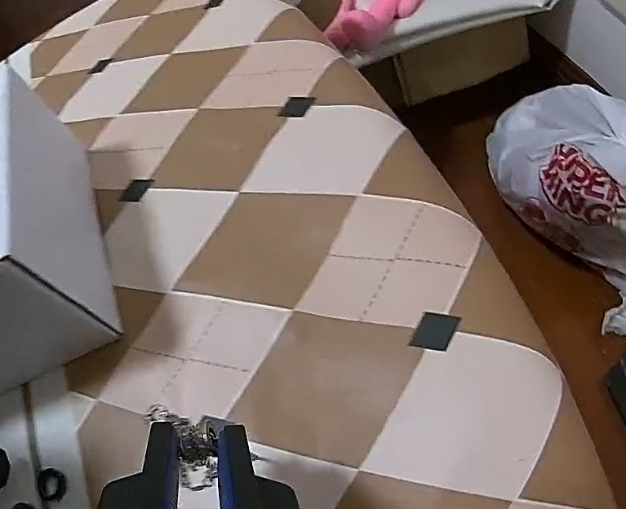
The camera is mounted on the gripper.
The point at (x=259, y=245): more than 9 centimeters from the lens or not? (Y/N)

Y

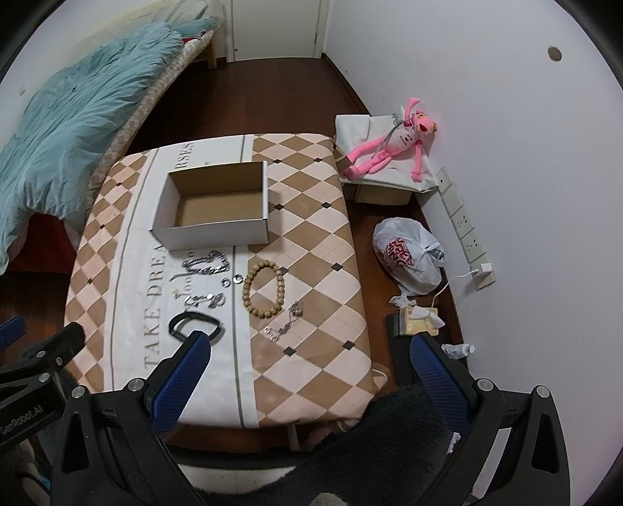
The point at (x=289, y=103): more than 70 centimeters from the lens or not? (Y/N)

Y

